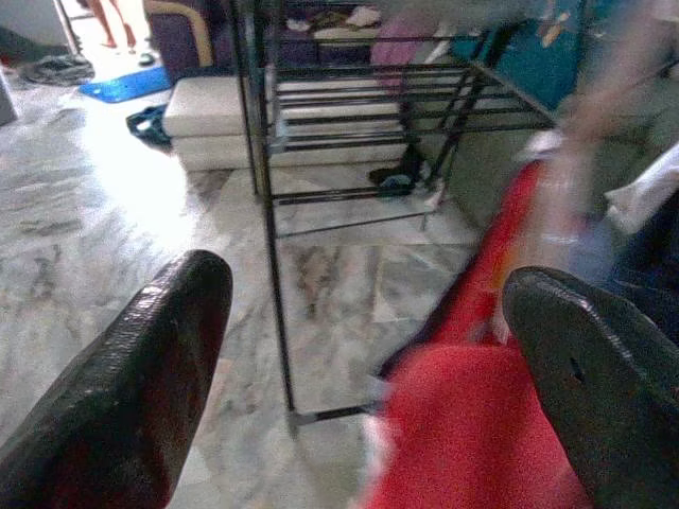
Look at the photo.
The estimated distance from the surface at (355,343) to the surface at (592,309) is 87.7 cm.
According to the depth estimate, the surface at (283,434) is 78.8 cm from the camera.
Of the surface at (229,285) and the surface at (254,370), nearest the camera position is the surface at (229,285).
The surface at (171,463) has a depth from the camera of 6.9 cm.
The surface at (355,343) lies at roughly 93.1 cm from the camera.
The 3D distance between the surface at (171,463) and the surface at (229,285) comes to 4.2 cm.
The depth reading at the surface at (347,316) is 98.3 cm.
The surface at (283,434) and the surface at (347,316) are 29.7 cm apart.
